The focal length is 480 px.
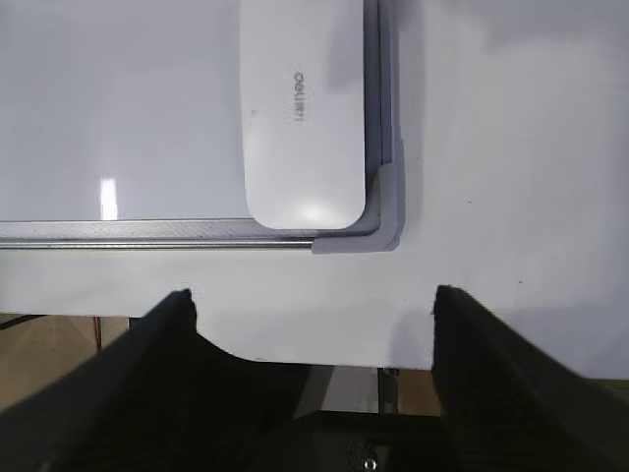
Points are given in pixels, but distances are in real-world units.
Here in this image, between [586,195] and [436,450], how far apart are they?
0.165 m

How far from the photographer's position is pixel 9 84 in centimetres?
31.0

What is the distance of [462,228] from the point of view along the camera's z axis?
0.272m

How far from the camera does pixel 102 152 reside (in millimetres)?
300

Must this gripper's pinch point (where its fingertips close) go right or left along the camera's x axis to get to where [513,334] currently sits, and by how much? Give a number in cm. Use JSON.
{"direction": "right", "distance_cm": 3.9}

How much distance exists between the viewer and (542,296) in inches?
10.51

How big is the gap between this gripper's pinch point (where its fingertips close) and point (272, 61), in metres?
0.156

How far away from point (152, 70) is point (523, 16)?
0.211m

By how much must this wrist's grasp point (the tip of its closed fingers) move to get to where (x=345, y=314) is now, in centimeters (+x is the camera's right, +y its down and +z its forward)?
(1.8, 3.2, 16.7)

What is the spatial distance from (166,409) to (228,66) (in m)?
0.224

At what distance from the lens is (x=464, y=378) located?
0.332 feet

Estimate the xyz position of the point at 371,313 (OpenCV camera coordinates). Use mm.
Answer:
(33, 56, 285)

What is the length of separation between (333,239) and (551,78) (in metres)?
0.144

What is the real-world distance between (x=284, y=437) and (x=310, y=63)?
0.221 m

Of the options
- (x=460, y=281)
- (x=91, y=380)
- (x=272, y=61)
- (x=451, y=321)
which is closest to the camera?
(x=91, y=380)

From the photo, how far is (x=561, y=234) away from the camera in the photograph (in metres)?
0.263

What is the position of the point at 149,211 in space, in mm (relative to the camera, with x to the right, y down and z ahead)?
(-102, -4, 296)

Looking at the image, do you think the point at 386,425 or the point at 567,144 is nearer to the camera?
the point at 567,144

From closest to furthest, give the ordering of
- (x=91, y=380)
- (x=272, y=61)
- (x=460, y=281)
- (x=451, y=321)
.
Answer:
(x=91, y=380), (x=451, y=321), (x=272, y=61), (x=460, y=281)

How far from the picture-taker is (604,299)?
0.261m

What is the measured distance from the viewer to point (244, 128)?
9.53 inches

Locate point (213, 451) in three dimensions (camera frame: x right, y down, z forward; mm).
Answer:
(-65, 147, 305)

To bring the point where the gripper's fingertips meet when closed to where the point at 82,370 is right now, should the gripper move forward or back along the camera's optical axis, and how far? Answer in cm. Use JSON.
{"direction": "back", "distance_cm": 3.8}

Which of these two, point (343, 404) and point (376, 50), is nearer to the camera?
point (376, 50)

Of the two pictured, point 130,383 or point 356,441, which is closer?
point 130,383

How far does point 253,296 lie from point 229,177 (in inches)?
2.92

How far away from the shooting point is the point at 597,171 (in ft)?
0.843
